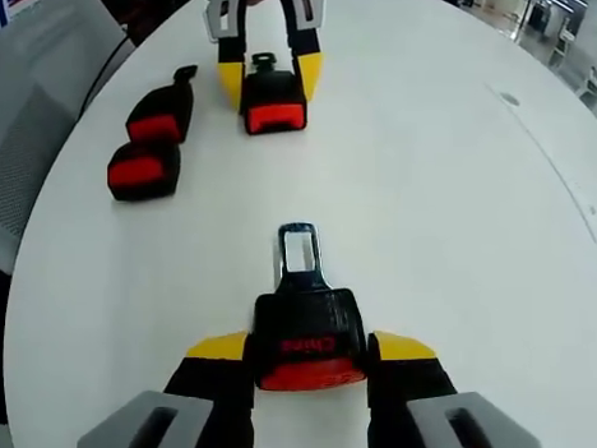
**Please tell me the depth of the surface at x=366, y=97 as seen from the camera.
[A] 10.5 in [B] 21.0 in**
A

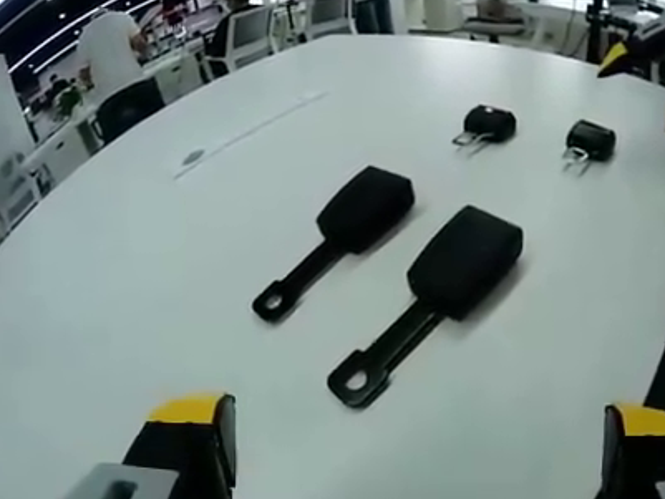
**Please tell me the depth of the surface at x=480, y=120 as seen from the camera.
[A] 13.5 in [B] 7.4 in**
A

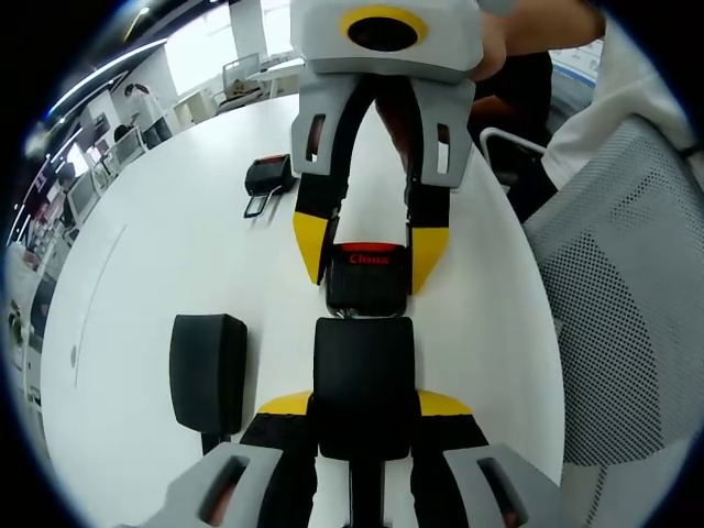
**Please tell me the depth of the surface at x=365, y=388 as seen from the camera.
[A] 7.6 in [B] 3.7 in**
B

